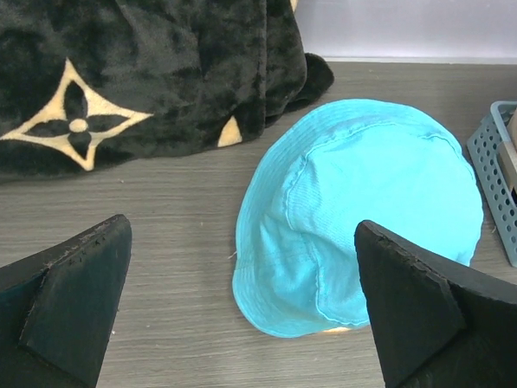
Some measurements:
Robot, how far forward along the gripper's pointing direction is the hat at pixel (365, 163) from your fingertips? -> 86 millimetres.
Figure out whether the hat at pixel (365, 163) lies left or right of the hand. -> Right.
